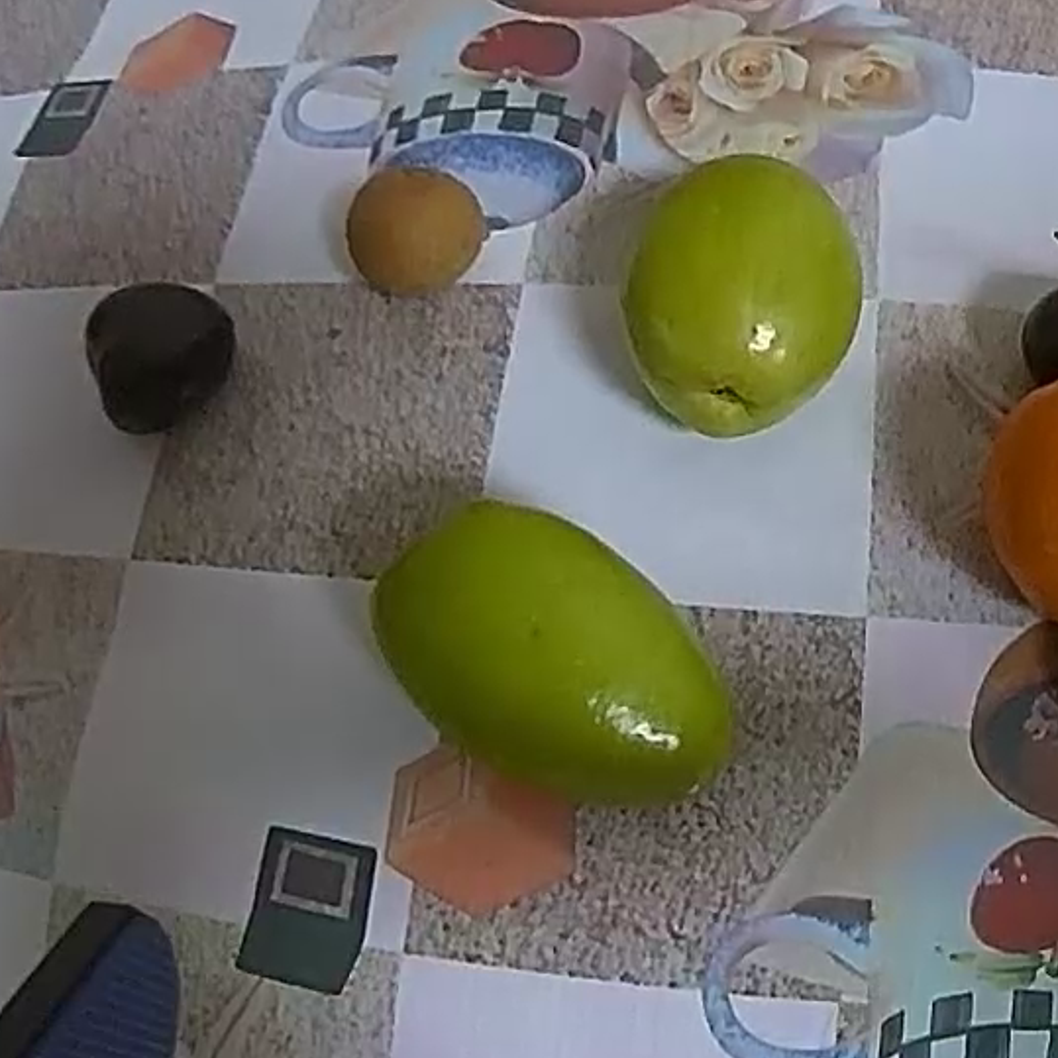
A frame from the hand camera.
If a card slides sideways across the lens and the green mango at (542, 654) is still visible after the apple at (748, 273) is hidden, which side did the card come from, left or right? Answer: right
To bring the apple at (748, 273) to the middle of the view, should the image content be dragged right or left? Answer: left
